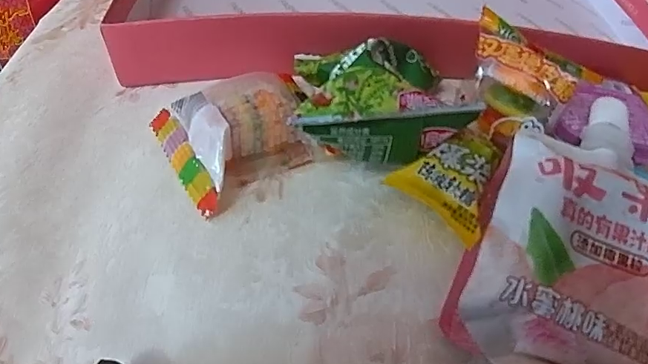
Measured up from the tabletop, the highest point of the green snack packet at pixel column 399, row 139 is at 27 millimeters.
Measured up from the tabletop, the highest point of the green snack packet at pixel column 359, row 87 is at 36 millimeters.
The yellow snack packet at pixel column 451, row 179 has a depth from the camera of 129 millimeters.
